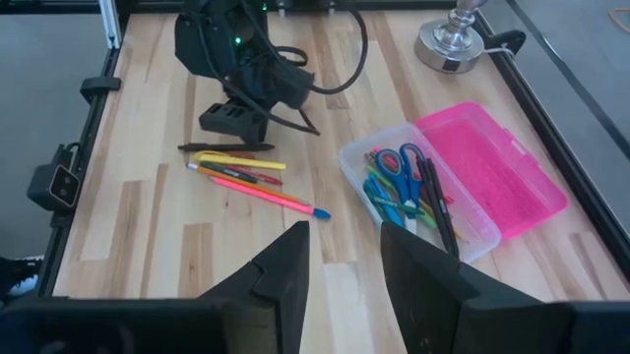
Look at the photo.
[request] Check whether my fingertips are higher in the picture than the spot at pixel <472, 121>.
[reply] no
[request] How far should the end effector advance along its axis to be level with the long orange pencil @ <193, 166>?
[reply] 34.8 cm
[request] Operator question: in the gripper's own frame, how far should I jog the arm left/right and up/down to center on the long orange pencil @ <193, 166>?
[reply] left by 19.0 cm, down by 9.1 cm
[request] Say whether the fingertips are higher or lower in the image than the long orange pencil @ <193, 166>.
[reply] lower
